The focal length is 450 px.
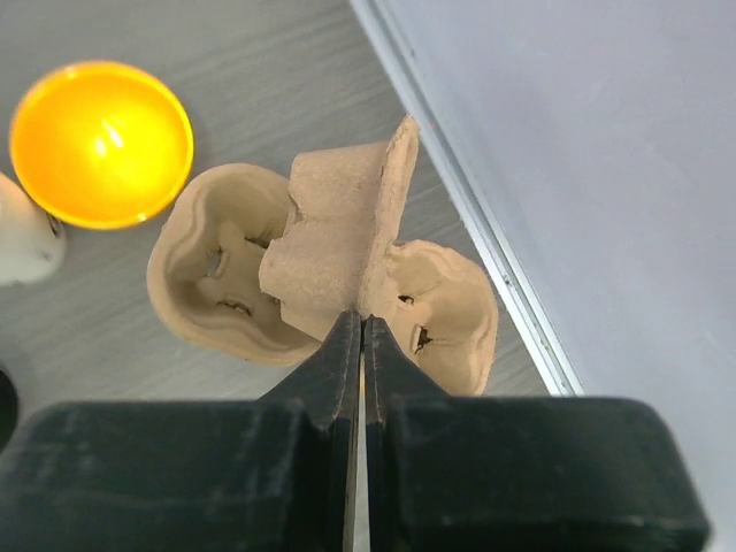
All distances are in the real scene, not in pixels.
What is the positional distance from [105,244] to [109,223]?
6.1cm

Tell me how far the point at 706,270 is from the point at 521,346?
0.162 m

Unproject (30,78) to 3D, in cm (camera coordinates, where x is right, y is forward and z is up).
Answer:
(-26.4, 34.6, 15.3)

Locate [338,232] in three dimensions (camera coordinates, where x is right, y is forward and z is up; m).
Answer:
(-0.011, 0.164, 0.015)

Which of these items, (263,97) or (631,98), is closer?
(631,98)

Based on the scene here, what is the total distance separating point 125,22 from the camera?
367mm

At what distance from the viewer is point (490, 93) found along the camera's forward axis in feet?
1.203

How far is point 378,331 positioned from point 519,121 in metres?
0.288

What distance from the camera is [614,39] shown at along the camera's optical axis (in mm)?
250

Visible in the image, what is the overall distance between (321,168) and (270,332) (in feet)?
0.358

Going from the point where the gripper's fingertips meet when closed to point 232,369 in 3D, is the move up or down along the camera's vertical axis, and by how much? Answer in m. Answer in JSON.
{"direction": "down", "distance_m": 0.055}

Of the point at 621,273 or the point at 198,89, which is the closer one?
the point at 621,273

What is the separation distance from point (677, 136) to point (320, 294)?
0.727 ft

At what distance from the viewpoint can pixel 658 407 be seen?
14.24 inches

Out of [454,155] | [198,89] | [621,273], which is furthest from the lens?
[454,155]

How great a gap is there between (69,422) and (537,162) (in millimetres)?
371

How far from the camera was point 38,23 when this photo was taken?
0.352 meters

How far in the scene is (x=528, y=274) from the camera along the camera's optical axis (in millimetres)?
434

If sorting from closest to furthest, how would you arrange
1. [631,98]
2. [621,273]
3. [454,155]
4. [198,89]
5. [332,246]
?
[332,246], [631,98], [621,273], [198,89], [454,155]

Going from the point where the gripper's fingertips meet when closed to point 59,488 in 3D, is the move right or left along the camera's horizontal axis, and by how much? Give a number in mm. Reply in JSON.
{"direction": "left", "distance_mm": 18}

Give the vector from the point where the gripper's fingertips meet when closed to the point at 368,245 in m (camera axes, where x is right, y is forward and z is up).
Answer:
(0.002, 0.002, 0.028)

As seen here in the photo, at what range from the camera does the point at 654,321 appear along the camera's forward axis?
32.1cm

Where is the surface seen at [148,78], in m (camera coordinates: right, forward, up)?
(-0.153, 0.308, 0.136)

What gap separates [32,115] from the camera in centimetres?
29.5

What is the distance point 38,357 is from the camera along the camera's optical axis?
1.067ft

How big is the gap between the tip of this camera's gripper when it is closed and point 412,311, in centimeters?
4.7

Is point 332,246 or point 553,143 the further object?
point 553,143
